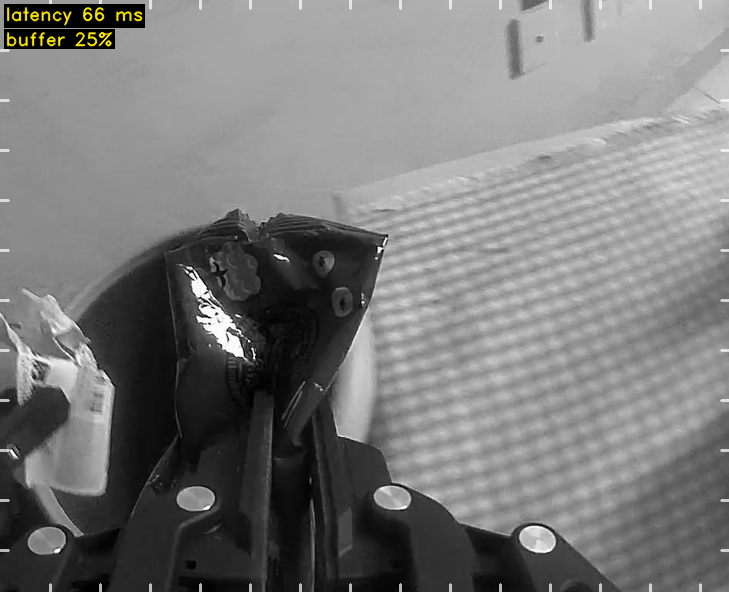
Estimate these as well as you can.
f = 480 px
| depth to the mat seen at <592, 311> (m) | 0.240 |
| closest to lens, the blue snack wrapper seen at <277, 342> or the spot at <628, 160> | blue snack wrapper seen at <277, 342> |
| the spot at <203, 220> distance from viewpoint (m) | 0.479 |
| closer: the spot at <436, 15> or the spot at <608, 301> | spot at <608, 301> |
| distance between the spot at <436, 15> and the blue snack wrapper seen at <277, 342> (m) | 0.476 |
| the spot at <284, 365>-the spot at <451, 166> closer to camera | spot at <284, 365> |
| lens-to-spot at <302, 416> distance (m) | 0.105 |
